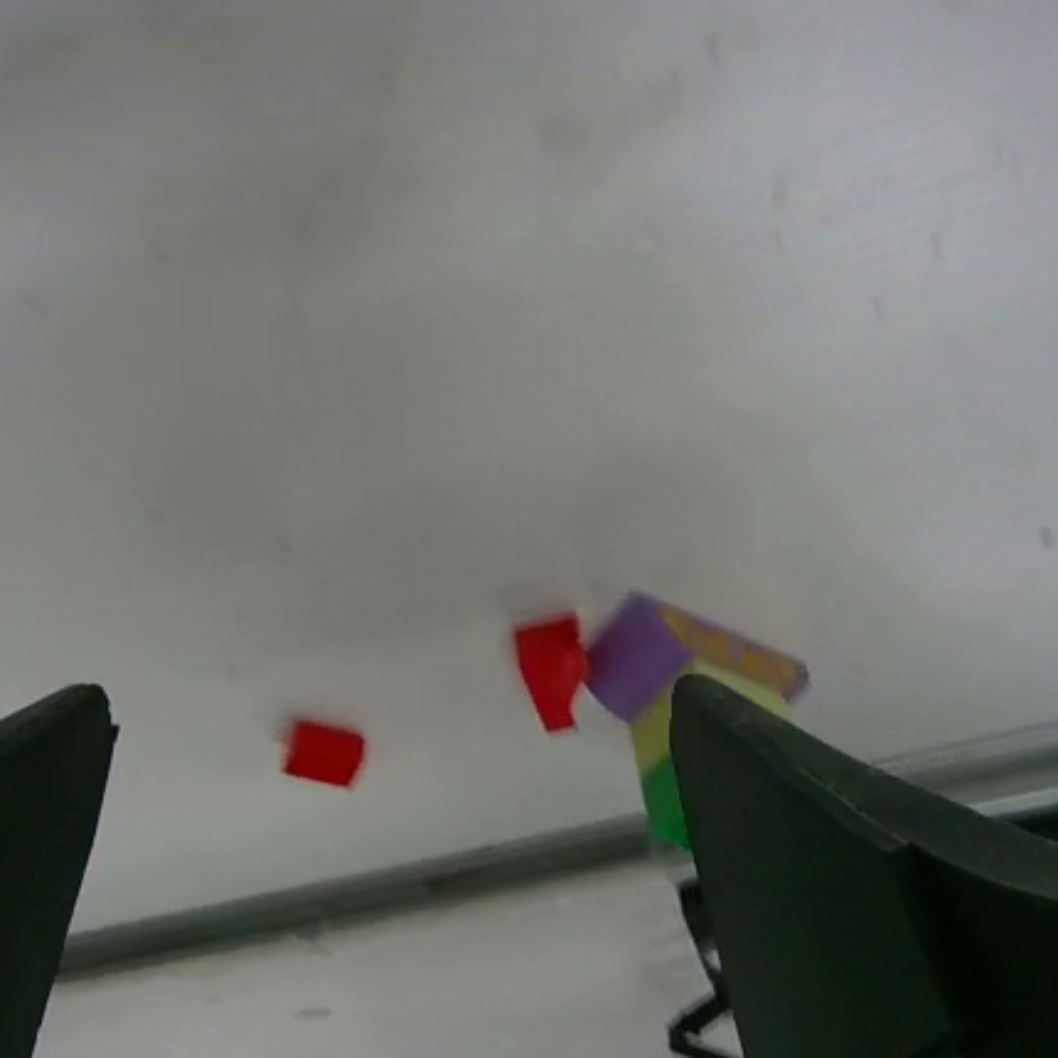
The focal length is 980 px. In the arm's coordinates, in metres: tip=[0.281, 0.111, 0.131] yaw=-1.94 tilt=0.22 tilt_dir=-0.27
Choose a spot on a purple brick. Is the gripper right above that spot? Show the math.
Purple brick: at (640, 658)
Spot straight below the gripper: (410, 381)
Gap right in the image ≈ 0.064 m
Gap up in the image ≈ -0.082 m
Image right, in the arm's axes = (cos(yaw), sin(yaw)) = (cos(-1.94), sin(-1.94)) = (-0.361, -0.933)
Image up, in the arm's axes = (-sin(yaw), cos(yaw)) = (0.933, -0.361)
Move = gap right × image right + gap up × image up = 0.064 × (-0.361, -0.933) + (-0.082) × (0.933, -0.361) = (-0.100, -0.030) m
Goal = tip + move = (0.281, 0.111) + (-0.100, -0.030) = (0.181, 0.081) m
Length of the move = √((-0.100)² + (-0.030)²) = 0.104 m
Lined up (within 0.02 m)? 0.104 ≥ 0.02, so no
